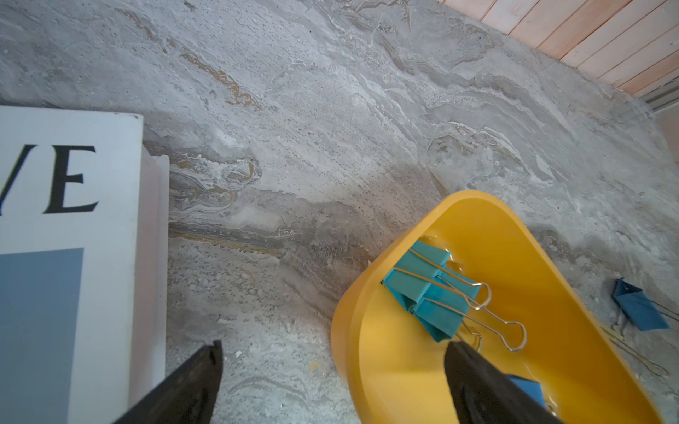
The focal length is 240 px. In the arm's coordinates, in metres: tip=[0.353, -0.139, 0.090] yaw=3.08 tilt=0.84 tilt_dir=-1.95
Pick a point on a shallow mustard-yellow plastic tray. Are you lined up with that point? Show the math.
Shallow mustard-yellow plastic tray: at (387, 357)
Where the gripper would land, going straight down: (299, 327)
Error right in the image ≈ 0.065 m
Error up in the image ≈ -0.021 m
Image right, in the arm's axes = (cos(yaw), sin(yaw)) = (cos(3.08), sin(3.08)) = (-0.998, 0.062)
Image up, in the arm's axes = (-sin(yaw), cos(yaw)) = (-0.062, -0.998)
Move = error right × image right + error up × image up = 0.065 × (-0.998, 0.062) + (-0.021) × (-0.062, -0.998) = (-0.064, 0.025) m
Goal = tip + move = (0.353, -0.139) + (-0.064, 0.025) = (0.289, -0.114) m
Distance to move = √((-0.064)² + 0.025²) = 0.069 m
Lined up (within 0.02 m)? 0.069 ≥ 0.02, so no
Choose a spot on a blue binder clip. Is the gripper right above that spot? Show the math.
Blue binder clip: at (432, 290)
Where the gripper would land, going straight down: (299, 327)
Error right in the image ≈ 0.097 m
Error up in the image ≈ 0.022 m
Image right, in the arm's axes = (cos(yaw), sin(yaw)) = (cos(3.08), sin(3.08)) = (-0.998, 0.062)
Image up, in the arm's axes = (-sin(yaw), cos(yaw)) = (-0.062, -0.998)
Move = error right × image right + error up × image up = 0.097 × (-0.998, 0.062) + 0.022 × (-0.062, -0.998) = (-0.098, -0.016) m
Goal = tip + move = (0.353, -0.139) + (-0.098, -0.016) = (0.255, -0.155) m
Distance to move = √((-0.098)² + (-0.016)²) = 0.099 m
Lined up (within 0.02 m)? 0.099 ≥ 0.02, so no
